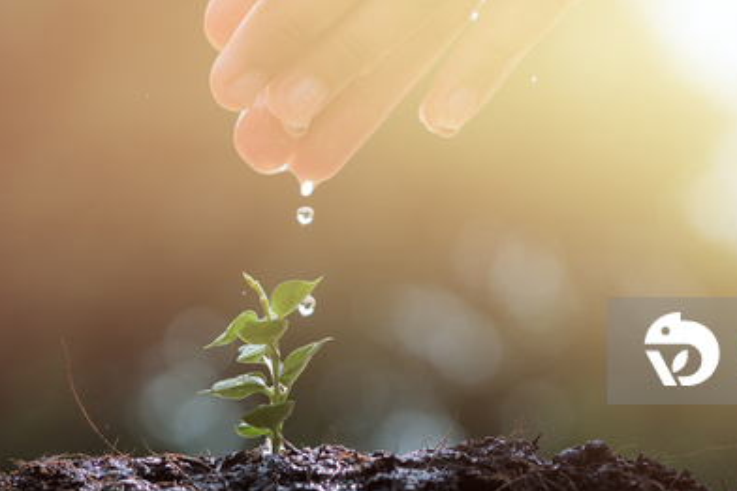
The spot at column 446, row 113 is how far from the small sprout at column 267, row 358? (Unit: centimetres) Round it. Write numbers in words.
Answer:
Eight centimetres
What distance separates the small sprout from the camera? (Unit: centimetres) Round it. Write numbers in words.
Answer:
Thirty-three centimetres
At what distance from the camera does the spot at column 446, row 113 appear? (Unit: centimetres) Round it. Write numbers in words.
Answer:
Thirty-five centimetres
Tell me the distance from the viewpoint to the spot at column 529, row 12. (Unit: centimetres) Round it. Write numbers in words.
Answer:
Thirty-six centimetres
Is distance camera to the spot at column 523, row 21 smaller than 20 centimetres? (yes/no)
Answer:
No
